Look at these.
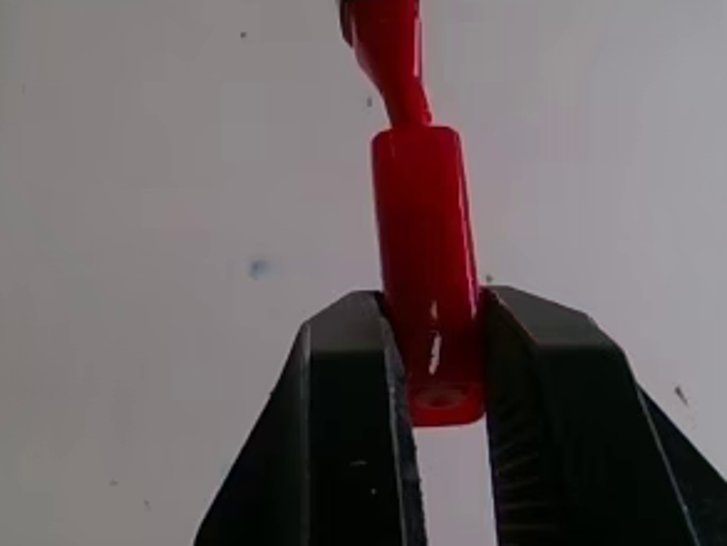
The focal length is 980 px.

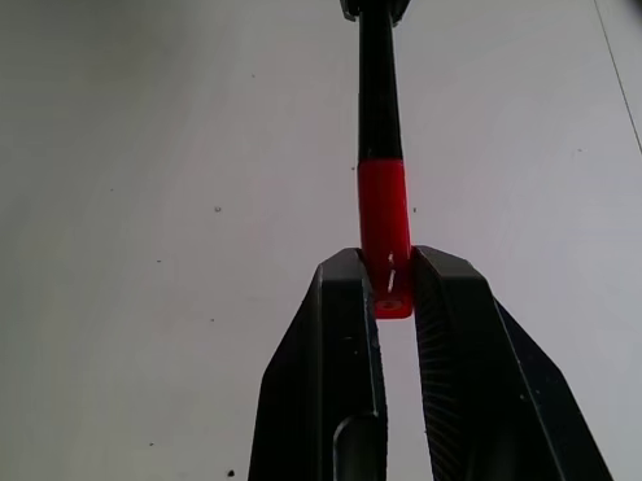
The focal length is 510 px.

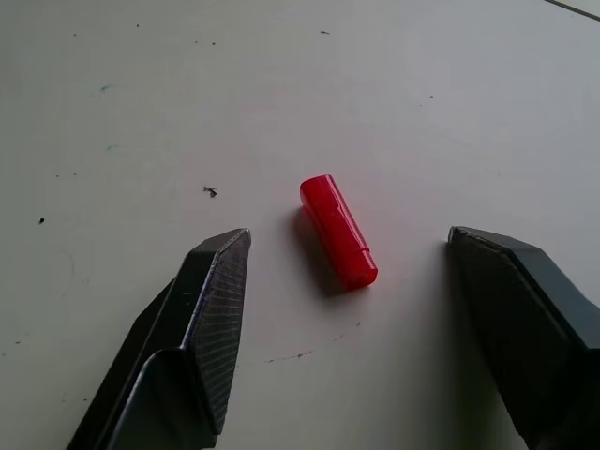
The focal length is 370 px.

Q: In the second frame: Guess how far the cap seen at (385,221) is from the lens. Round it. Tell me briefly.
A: Approximately 4 inches.
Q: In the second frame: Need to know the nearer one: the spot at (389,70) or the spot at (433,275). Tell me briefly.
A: Should be the spot at (433,275).
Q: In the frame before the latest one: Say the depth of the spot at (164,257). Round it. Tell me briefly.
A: Roughly 6 inches from the viewpoint.
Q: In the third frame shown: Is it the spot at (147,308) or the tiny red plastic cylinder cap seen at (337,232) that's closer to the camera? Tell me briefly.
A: The spot at (147,308).
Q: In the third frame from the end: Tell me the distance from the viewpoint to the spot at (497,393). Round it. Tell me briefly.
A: Maybe 4 inches.
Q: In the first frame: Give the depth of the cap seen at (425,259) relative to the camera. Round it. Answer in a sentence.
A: The depth is 4 inches.
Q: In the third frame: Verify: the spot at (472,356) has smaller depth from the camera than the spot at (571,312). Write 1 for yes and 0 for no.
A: 0
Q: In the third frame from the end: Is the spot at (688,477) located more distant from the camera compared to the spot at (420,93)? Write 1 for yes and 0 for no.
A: 0
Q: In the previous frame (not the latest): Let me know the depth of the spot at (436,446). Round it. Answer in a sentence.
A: The depth is 3 inches.
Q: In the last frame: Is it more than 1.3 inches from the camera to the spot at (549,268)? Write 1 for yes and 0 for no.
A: 1
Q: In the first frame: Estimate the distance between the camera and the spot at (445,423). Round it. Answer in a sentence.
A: Its depth is about 4 inches.
